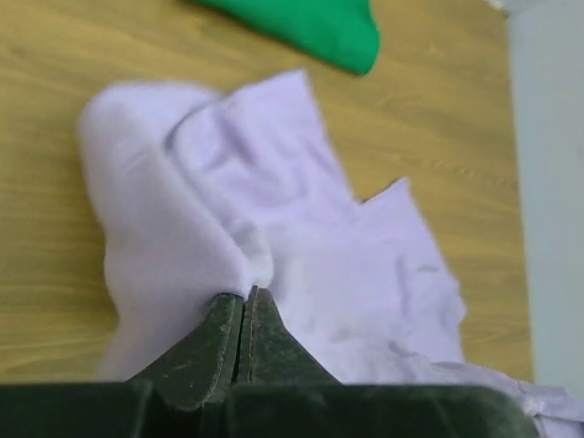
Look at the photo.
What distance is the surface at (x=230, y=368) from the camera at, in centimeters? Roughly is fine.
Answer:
8 cm.
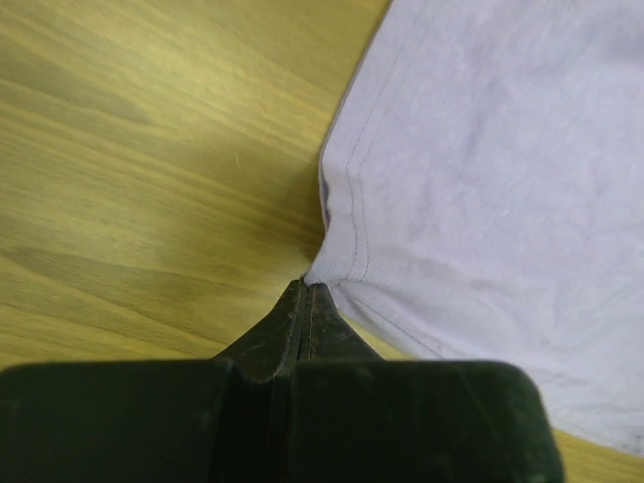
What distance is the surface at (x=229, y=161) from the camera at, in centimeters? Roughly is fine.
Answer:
17 cm.
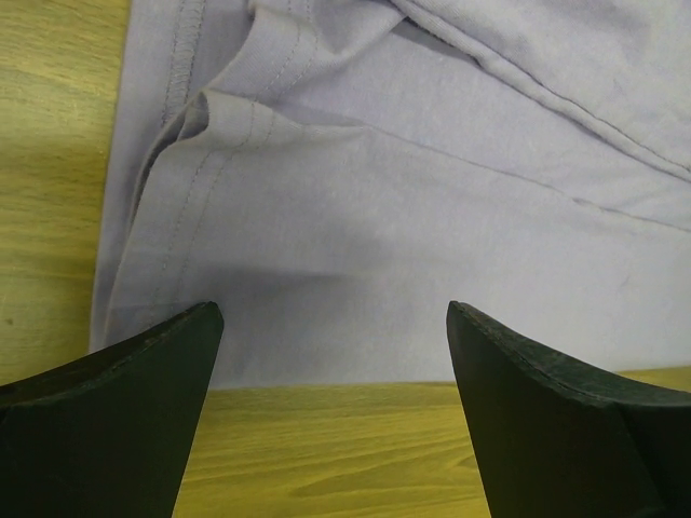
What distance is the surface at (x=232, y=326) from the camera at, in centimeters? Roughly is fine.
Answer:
16 cm.
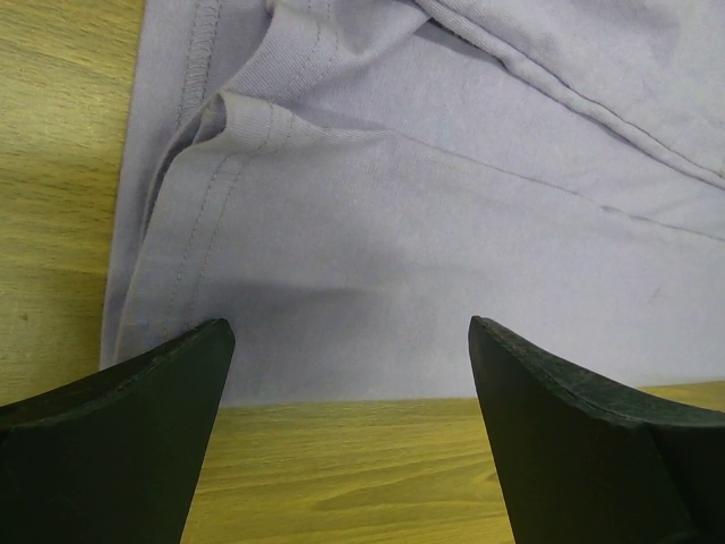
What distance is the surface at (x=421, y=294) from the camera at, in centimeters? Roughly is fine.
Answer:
19 cm.
